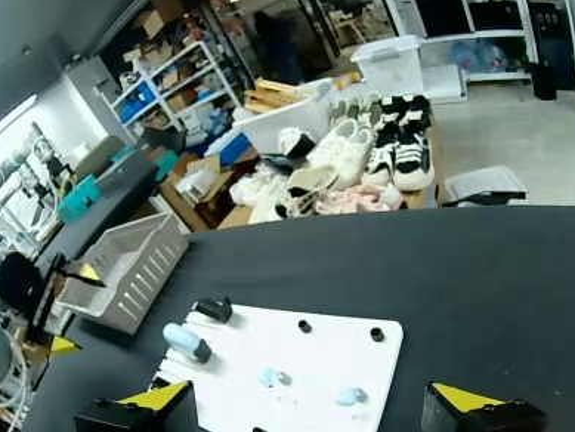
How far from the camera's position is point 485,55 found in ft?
7.084

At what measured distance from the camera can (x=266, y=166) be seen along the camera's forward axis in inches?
45.86

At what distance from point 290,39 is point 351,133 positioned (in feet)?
11.992

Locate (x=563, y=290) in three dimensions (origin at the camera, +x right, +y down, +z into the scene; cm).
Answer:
(26.6, 5.8, 20.7)

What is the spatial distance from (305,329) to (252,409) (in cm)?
10.0

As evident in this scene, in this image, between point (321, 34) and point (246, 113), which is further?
point (321, 34)

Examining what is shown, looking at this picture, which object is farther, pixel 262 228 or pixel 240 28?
pixel 240 28

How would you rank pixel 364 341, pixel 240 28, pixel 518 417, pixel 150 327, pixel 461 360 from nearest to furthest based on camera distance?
pixel 518 417
pixel 461 360
pixel 364 341
pixel 150 327
pixel 240 28

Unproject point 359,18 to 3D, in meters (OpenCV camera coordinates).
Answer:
(1.154, -3.546, 4.603)

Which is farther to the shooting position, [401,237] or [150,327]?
[150,327]

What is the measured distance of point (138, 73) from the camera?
3.722m

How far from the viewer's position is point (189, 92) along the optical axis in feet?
12.481

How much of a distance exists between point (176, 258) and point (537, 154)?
198.7cm

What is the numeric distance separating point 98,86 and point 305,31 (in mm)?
3339

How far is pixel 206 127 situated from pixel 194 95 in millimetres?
675

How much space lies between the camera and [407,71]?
1.184 meters

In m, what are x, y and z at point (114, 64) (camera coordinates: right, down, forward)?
(-2.837, -2.625, 4.158)

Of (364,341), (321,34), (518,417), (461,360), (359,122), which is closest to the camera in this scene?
(518,417)

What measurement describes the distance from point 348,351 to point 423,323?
0.256 feet

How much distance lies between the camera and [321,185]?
90.2cm

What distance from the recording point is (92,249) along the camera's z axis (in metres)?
0.713

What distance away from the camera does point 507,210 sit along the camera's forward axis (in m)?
0.316

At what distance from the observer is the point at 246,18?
3266 millimetres
